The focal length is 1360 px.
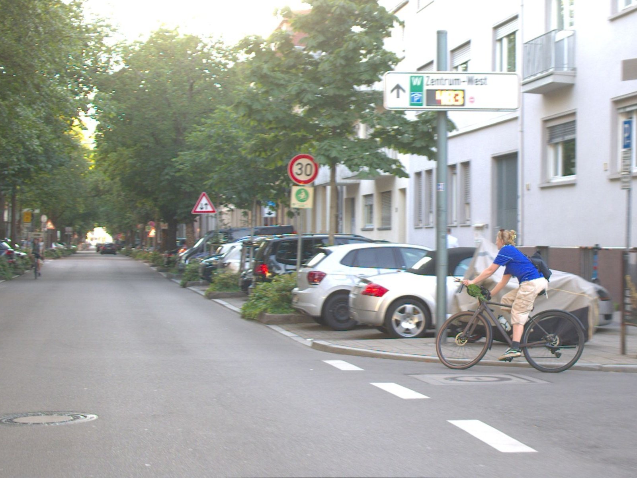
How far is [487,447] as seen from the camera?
9708 millimetres

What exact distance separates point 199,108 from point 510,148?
2635cm

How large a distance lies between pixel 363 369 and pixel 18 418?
5.46m

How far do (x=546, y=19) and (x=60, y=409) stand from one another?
2147 cm

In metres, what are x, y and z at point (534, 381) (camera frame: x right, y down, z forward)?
(2.32, 1.52, 14.64)

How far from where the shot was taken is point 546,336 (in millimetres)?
15034

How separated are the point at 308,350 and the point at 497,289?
4523mm

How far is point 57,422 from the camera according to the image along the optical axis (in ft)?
36.1

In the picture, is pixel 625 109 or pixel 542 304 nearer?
pixel 542 304

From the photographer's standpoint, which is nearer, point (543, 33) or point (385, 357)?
point (385, 357)

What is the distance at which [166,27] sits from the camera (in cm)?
5914

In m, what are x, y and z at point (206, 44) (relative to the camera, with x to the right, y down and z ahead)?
(-5.81, -9.97, 70.57)

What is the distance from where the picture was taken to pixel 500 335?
1536 cm

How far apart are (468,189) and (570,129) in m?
9.06

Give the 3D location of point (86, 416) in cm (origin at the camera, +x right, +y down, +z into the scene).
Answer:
(-191, 145, 1126)

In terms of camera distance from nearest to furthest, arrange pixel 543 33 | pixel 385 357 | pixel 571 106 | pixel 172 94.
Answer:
pixel 385 357, pixel 571 106, pixel 543 33, pixel 172 94

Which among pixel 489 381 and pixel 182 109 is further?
pixel 182 109

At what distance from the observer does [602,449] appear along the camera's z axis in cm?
968

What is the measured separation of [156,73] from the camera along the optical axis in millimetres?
60213

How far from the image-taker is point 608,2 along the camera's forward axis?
27.1 meters

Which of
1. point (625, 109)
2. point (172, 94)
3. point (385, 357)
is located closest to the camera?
point (385, 357)

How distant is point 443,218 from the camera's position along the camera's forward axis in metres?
41.3

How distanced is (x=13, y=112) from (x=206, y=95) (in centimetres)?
1969
